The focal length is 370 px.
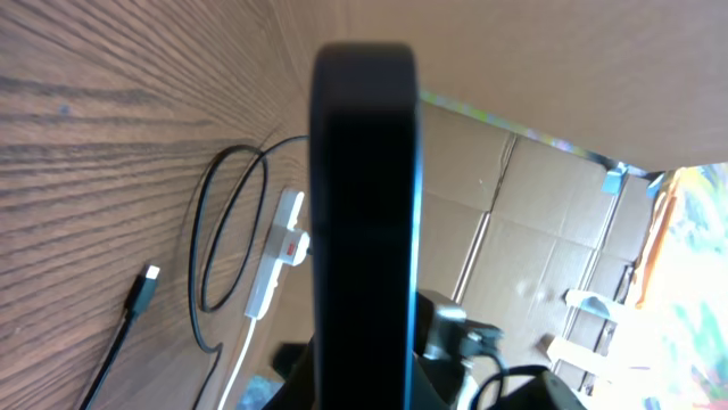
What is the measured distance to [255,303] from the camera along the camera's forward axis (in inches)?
22.13

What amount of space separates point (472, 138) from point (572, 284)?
468 mm

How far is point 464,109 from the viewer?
92.3cm

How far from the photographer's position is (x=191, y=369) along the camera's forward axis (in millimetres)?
385

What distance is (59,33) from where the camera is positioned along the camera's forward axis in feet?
0.398

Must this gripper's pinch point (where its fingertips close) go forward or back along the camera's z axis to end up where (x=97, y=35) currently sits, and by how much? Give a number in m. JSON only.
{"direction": "forward", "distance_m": 0.040}

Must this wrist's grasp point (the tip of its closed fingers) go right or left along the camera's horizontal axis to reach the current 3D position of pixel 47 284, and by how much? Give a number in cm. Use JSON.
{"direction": "left", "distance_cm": 13.0}

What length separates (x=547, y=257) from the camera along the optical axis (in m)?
0.966

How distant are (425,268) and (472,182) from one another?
253 millimetres

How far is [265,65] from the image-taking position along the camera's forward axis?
1.030ft

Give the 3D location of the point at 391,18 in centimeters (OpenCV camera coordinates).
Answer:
(4.2, -29.4, 58.0)

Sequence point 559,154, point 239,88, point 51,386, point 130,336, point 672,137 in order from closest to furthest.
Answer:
1. point 51,386
2. point 130,336
3. point 239,88
4. point 672,137
5. point 559,154

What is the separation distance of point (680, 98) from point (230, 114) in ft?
2.064

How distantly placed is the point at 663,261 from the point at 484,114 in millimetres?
619

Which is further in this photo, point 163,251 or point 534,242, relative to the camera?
point 534,242

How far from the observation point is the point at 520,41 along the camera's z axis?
0.528 metres

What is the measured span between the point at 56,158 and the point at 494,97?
0.769m

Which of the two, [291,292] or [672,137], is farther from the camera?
[291,292]

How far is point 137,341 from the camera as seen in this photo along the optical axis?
24.4 centimetres

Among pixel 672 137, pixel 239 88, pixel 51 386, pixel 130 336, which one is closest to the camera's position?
pixel 51 386

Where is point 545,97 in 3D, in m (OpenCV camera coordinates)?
(0.337, -0.203, 0.688)

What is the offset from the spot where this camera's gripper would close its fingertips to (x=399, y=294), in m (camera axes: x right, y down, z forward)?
(0.006, -0.021, -0.041)

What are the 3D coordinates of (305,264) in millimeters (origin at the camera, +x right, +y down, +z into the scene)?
(-159, 156, 984)

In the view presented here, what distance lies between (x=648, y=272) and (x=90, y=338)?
1.187 m

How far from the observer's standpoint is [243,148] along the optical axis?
0.322m

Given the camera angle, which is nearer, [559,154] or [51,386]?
[51,386]

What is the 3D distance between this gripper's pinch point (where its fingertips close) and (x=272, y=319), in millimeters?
936
